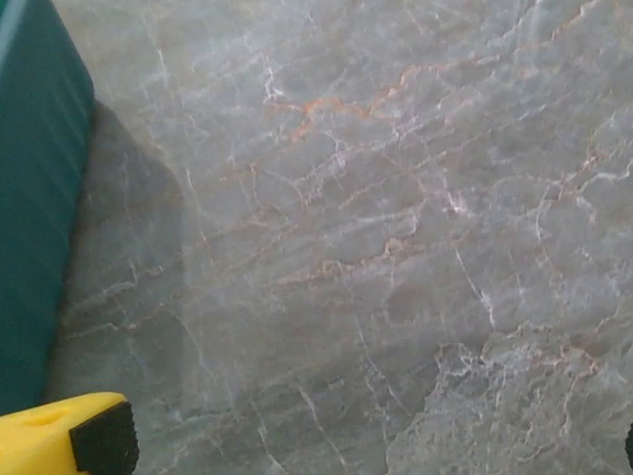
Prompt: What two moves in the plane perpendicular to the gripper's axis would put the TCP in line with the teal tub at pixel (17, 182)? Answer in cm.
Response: To line the gripper up with the teal tub at pixel (17, 182) in its own frame, it should move 10.6 centimeters to the left and 2.2 centimeters up.

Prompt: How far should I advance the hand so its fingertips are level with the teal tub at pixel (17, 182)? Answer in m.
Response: Looks like 0.067 meters.

